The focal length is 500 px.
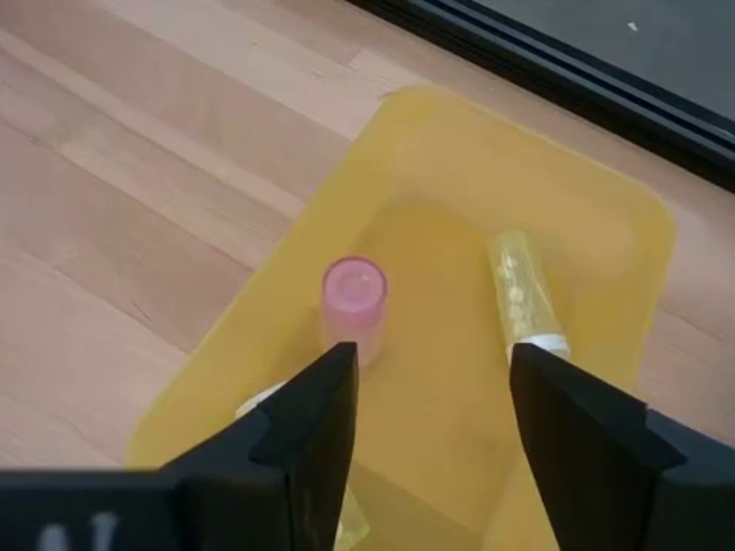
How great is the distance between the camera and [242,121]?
0.910 ft

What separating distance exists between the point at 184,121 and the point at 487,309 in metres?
0.190

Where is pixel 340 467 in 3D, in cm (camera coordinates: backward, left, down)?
(-8.6, 0.5, 3.3)

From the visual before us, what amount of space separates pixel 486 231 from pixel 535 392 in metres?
0.179

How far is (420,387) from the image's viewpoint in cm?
22.1

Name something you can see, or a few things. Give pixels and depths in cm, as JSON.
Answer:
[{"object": "yellow bin", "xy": [623, 247], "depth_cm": 24.8}, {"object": "pale bottle", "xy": [525, 294], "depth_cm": 22.6}, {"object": "pink bottle", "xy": [354, 291], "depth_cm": 17.0}]

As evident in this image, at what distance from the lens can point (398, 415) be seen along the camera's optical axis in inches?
8.44

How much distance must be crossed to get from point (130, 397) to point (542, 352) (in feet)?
0.587

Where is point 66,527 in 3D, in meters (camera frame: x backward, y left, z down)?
(-0.036, 0.022, 0.018)

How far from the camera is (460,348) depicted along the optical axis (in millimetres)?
230

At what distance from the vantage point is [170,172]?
25.9 centimetres

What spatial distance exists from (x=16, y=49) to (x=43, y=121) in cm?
5.7

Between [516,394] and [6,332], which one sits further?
[6,332]

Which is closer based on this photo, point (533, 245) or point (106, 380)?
point (106, 380)

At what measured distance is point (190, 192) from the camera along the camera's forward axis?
255mm

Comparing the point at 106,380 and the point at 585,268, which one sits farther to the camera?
the point at 585,268

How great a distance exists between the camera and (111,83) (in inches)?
11.04

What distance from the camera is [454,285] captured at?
244mm
